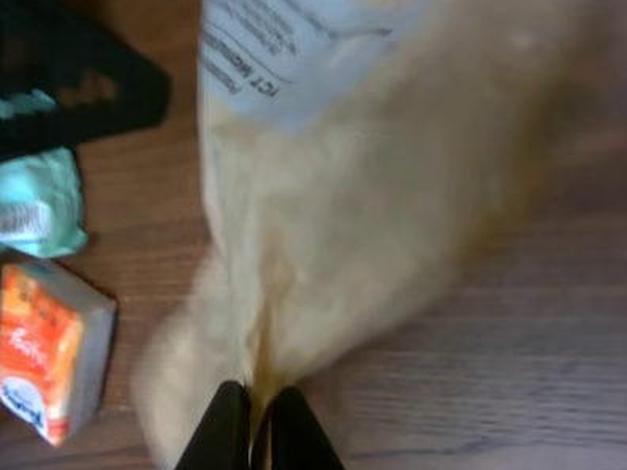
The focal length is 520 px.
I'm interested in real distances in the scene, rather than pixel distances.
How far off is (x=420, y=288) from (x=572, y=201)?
5.2 centimetres

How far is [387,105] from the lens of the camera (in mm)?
162

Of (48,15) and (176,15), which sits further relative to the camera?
(176,15)

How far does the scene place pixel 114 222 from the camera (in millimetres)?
222

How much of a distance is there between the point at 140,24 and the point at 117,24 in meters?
0.01

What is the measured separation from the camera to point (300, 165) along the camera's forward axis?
0.564ft

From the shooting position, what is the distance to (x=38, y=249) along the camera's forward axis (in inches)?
8.31

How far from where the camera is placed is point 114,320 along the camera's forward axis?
236 millimetres

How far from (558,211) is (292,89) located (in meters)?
0.09

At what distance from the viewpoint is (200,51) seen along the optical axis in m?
0.18

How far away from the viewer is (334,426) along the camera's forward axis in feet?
0.66

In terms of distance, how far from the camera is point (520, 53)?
0.14 metres

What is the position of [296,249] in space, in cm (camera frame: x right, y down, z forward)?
(-0.6, 0.5, 17.6)

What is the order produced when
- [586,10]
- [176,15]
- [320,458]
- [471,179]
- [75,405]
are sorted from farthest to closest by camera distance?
[75,405] > [176,15] > [471,179] > [586,10] > [320,458]

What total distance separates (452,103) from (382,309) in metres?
0.07

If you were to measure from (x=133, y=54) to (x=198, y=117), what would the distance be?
67mm

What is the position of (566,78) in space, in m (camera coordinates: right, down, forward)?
(0.068, -0.043, 0.143)

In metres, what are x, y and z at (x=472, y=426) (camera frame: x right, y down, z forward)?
(0.053, 0.064, 0.178)

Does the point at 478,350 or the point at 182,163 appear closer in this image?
the point at 478,350

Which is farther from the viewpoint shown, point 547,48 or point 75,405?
point 75,405

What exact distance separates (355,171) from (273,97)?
1.51 inches

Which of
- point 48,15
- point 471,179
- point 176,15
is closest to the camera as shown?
point 48,15

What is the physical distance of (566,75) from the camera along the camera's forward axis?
0.14 meters
